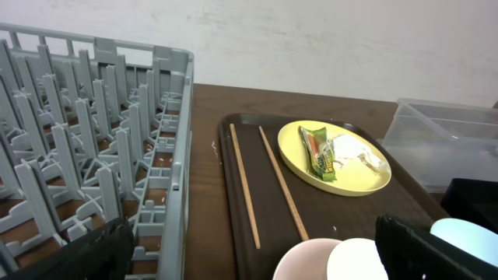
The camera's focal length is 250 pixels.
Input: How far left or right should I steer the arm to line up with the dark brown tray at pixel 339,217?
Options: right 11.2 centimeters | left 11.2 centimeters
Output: right 11.2 centimeters
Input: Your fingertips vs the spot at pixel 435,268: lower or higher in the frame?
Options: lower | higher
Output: higher
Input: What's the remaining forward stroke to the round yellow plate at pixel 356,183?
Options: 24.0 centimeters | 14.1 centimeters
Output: 24.0 centimeters
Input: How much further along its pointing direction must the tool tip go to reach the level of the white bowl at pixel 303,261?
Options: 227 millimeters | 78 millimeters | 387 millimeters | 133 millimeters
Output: 78 millimeters
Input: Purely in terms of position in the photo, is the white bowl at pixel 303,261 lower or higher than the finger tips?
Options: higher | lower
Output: lower
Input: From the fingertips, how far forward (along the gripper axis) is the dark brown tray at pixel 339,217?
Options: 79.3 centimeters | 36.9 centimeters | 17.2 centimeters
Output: 17.2 centimeters
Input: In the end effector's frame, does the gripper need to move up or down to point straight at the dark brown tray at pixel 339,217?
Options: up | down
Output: down
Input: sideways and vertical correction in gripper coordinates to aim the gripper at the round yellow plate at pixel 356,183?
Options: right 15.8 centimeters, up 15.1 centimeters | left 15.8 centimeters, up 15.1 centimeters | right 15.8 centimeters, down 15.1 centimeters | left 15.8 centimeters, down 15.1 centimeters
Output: right 15.8 centimeters, down 15.1 centimeters
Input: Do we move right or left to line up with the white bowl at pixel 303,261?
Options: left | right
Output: right
